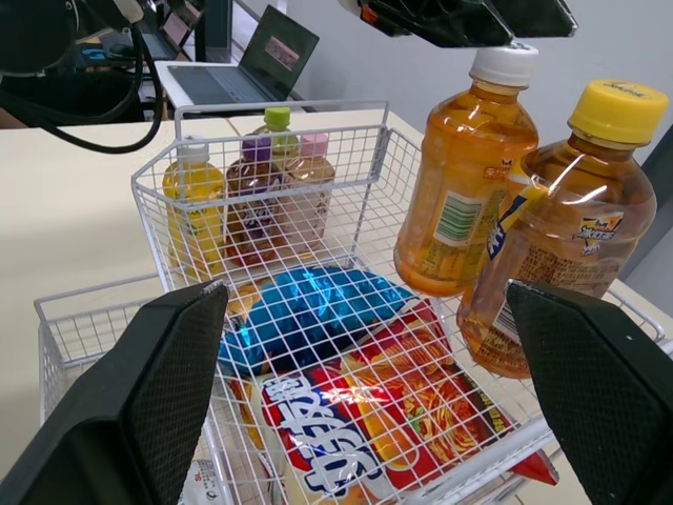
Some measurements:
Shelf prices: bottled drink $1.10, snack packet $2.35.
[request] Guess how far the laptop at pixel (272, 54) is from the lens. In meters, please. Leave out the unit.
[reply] 1.128
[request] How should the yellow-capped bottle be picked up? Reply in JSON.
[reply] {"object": "yellow-capped bottle", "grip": "around the body, below the cap", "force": "gentle but firm", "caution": "avoid knocking the bottle beside it"}
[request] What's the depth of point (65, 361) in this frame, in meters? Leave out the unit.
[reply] 0.369
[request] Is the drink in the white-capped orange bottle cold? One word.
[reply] Unknown
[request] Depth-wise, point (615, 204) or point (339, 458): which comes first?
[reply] point (615, 204)
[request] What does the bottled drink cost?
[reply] It costs $1.10.
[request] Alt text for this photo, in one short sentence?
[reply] A robot gripper reaches toward white wire baskets holding drinks and packaged snacks.
